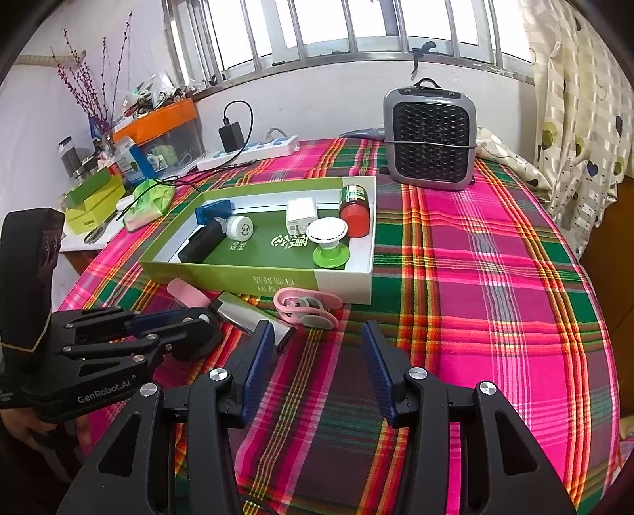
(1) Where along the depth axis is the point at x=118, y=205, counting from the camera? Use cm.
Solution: It's about 48.9 centimetres away.
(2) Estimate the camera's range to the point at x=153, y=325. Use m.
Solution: About 0.154 metres.
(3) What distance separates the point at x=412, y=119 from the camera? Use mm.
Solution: Around 228 millimetres.
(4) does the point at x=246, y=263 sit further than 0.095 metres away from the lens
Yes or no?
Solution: Yes.
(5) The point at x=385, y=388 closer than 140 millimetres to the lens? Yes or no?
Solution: Yes.
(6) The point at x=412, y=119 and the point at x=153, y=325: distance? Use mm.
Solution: My estimate is 329 millimetres.
